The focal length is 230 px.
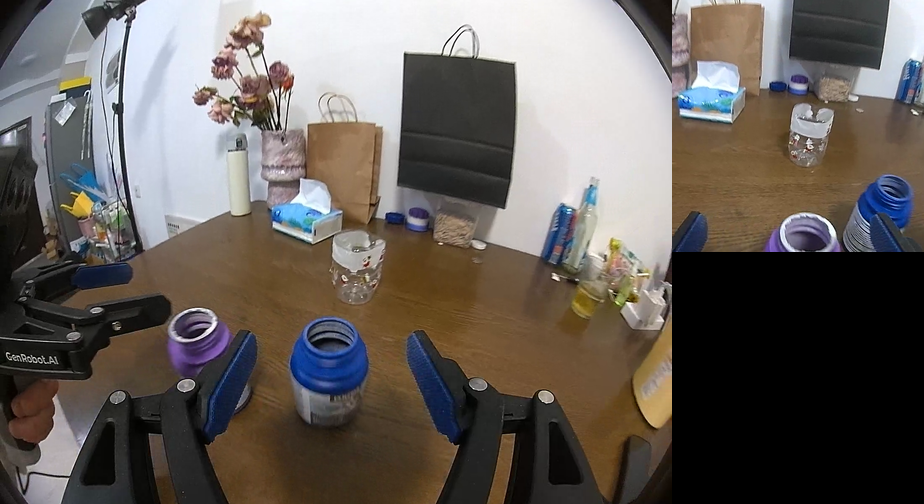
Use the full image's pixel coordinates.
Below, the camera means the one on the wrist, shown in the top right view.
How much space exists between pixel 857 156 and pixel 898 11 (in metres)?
0.555

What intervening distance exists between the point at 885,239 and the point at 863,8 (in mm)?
590

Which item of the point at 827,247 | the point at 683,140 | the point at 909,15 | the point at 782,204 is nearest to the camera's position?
the point at 827,247

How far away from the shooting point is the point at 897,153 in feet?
1.542

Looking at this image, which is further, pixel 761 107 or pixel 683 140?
pixel 761 107

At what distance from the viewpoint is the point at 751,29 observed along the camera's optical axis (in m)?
0.595

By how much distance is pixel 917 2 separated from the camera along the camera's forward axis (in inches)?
25.93

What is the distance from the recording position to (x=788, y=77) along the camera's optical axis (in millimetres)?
736

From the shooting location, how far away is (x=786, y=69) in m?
0.722

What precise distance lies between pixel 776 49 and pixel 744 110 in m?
0.238

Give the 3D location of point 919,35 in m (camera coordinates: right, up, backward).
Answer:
(0.442, 0.338, -0.719)

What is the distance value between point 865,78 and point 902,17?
0.865 ft

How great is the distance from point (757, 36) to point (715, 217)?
501 mm

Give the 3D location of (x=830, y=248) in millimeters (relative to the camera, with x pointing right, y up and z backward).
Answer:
(24, -85, -146)

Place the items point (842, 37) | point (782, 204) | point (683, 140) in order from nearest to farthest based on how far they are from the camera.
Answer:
point (782, 204) → point (683, 140) → point (842, 37)

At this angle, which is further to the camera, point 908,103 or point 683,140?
point 908,103

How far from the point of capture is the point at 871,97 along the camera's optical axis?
2.603 feet

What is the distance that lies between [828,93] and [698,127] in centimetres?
37.9

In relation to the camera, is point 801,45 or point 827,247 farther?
point 801,45

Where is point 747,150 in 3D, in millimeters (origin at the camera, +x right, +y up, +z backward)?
(-91, -44, -411)

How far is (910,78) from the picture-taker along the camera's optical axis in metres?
0.752

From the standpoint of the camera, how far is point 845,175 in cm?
38.0

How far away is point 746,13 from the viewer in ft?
1.888
